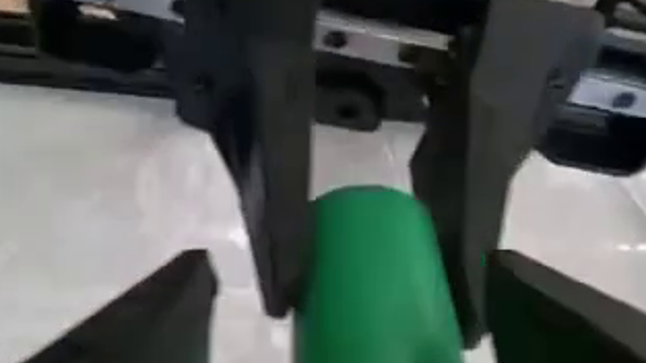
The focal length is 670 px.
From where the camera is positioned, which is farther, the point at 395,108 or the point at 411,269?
the point at 395,108

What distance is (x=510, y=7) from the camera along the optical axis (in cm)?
15.6

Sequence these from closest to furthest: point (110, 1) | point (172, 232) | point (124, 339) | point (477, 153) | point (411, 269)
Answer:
point (124, 339) < point (411, 269) < point (477, 153) < point (110, 1) < point (172, 232)

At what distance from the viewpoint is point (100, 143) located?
0.44 meters

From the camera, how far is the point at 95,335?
0.07 metres

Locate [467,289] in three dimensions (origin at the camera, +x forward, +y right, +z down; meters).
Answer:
(0.128, 0.027, 0.020)

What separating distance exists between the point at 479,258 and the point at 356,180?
0.33 meters

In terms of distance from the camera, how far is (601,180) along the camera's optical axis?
1.725ft

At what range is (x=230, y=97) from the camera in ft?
0.52

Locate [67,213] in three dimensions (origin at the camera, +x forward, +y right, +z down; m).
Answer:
(0.388, -0.152, 0.019)

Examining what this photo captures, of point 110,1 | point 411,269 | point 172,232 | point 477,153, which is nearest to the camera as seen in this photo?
point 411,269

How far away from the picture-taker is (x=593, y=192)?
512mm

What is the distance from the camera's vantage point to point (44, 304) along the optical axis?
337 millimetres

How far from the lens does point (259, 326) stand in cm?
35.6

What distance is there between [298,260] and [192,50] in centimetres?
6.9

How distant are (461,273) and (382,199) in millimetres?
21

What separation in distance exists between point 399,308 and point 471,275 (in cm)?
2.7

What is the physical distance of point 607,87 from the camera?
184mm

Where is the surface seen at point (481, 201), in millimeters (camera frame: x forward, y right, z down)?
(139, 32, 4)

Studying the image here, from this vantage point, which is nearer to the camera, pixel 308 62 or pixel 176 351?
pixel 176 351

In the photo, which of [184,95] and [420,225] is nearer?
[420,225]

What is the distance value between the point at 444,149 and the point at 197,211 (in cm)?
27.8

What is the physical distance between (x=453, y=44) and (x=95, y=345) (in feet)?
0.43
